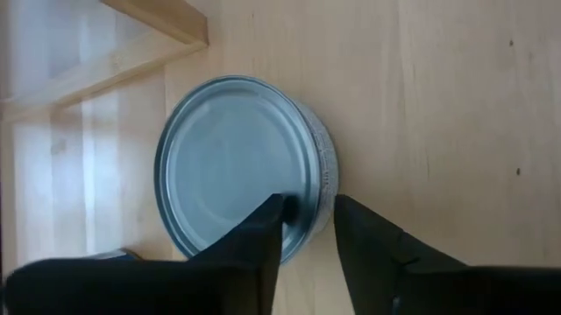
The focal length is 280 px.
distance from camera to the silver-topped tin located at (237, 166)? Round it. 0.11 metres
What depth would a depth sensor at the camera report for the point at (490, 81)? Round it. 0.10 metres
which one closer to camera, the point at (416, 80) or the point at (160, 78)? The point at (416, 80)
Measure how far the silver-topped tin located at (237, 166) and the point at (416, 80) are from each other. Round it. 0.08 metres
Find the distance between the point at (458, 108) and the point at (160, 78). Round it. 0.16 metres
